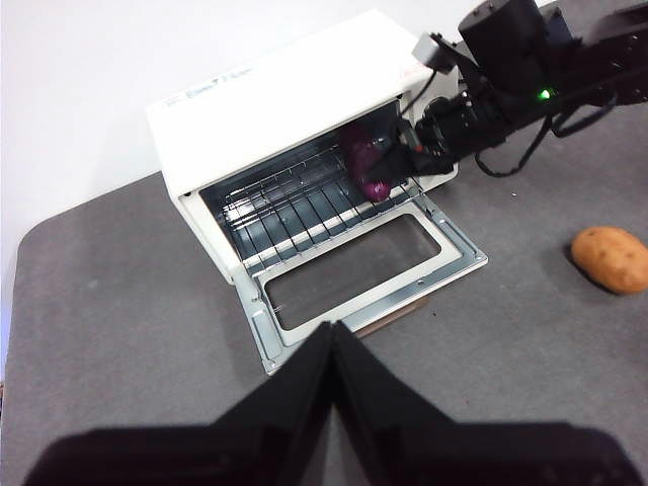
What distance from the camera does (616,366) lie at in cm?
48.4

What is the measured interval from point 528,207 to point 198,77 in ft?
1.89

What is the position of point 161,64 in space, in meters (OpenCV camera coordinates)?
(-0.281, -0.295, 0.760)

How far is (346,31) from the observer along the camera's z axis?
63.9 centimetres

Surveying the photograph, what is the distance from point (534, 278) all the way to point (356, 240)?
24.0 centimetres

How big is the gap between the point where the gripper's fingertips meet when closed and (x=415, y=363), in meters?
0.44

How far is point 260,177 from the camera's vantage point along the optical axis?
71.6 cm

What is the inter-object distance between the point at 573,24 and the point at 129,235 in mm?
912

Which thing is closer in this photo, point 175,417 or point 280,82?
point 175,417

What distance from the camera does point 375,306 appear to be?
53.9 centimetres

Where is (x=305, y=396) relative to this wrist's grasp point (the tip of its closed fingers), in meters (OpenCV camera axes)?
(-0.006, -0.001, -0.036)

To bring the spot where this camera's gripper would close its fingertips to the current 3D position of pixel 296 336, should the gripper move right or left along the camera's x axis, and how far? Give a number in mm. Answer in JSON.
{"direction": "left", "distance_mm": 43}

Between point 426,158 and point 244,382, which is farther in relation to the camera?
point 244,382

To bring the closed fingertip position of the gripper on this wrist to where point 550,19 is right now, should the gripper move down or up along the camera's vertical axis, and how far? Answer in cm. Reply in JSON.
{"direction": "up", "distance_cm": 21.6}

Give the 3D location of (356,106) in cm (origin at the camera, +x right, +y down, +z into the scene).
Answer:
(2.8, -15.5, 52.1)

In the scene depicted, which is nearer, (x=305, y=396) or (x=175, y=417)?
(x=305, y=396)

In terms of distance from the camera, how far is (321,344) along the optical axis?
0.364 feet

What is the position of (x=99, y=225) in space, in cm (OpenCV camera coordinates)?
(-41.2, -3.2, 81.8)

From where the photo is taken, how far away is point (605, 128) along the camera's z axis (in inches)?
27.58

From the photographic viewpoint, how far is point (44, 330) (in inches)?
27.08

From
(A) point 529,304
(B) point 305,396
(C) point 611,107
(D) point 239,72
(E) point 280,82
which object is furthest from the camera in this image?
(D) point 239,72

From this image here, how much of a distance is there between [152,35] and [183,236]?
31.9cm

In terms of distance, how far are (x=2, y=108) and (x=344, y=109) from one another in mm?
559

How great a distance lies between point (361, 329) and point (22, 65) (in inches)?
24.82

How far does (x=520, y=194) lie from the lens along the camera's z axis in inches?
25.83

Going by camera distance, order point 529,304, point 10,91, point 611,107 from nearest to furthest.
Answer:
1. point 611,107
2. point 529,304
3. point 10,91

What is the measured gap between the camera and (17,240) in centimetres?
86.8
